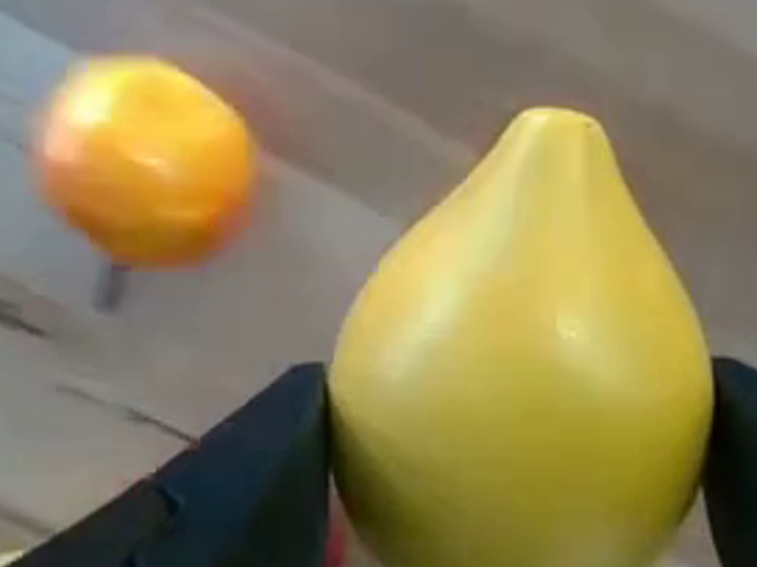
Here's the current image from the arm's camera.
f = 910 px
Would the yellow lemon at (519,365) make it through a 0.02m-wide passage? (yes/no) No
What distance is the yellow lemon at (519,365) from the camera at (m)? 0.086
